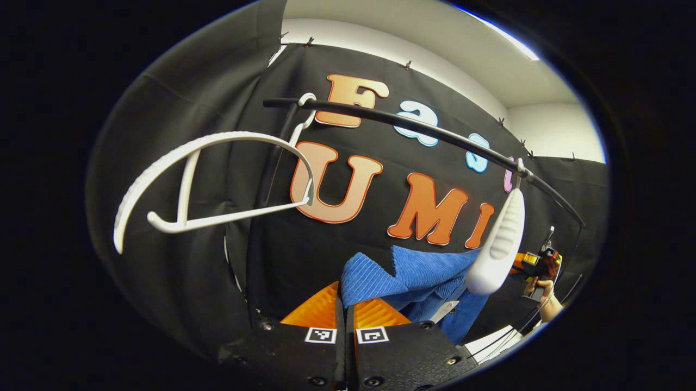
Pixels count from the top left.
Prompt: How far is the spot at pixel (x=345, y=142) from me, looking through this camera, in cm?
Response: 57.8 centimetres

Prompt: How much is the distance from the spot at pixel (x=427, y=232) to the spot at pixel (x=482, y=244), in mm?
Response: 487 millimetres

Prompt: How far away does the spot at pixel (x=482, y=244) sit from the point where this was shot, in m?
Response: 0.768 metres

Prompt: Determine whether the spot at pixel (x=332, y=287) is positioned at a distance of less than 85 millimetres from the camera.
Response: no

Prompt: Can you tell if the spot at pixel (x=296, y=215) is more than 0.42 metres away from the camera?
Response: yes

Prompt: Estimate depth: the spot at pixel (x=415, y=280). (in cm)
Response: 11.9 centimetres

